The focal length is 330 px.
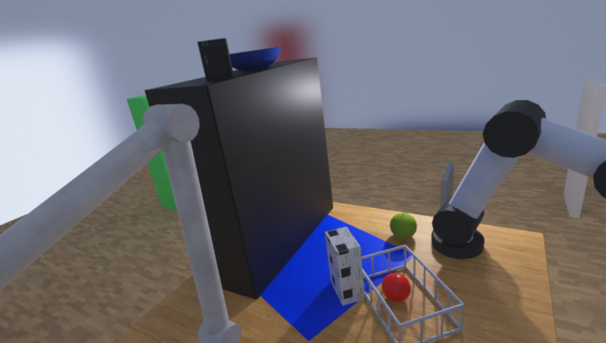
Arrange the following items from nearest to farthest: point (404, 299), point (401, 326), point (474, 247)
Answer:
point (401, 326) → point (404, 299) → point (474, 247)

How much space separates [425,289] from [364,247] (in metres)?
0.240

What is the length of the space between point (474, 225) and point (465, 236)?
4.0cm

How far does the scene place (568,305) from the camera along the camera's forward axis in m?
1.846

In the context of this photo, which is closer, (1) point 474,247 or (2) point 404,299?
(2) point 404,299

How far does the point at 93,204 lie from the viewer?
381 mm

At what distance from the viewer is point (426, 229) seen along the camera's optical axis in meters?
1.074

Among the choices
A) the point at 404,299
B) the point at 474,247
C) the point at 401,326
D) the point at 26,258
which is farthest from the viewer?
the point at 474,247

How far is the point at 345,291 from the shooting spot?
0.805 m

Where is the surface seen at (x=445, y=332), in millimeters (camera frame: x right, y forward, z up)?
(306, 701, -345)

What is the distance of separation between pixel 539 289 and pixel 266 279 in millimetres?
683

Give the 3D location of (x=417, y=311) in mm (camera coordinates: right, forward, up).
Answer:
(272, 774, -331)

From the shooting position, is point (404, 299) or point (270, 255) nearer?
point (404, 299)

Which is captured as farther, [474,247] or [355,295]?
[474,247]

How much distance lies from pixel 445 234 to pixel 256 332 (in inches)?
22.59

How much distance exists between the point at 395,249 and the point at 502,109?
1.413 feet

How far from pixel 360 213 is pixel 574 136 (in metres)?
0.681

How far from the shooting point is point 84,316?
89.35 inches

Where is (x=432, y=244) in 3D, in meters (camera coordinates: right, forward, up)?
(0.389, 0.981, -0.218)

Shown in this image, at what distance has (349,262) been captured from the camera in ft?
2.549

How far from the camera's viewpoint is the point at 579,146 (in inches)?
27.24

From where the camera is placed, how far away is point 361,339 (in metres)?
0.724

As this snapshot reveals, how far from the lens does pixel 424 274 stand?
0.814m
